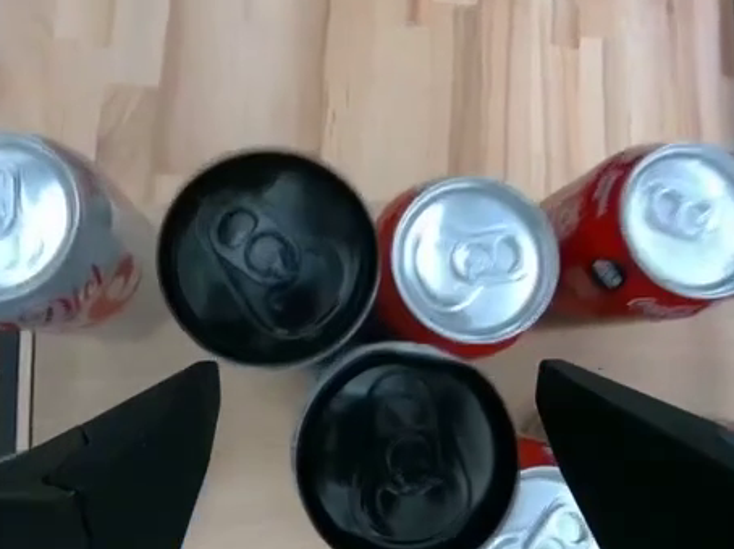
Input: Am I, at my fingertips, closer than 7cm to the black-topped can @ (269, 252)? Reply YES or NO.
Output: YES
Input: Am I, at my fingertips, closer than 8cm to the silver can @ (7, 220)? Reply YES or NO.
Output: NO
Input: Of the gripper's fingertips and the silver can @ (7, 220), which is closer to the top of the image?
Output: the silver can @ (7, 220)
